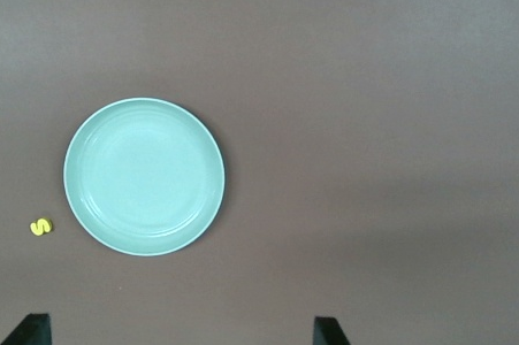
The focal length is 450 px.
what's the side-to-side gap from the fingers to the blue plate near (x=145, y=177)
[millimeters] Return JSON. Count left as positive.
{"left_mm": 75}
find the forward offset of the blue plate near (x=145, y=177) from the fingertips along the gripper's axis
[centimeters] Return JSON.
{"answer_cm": 40.7}
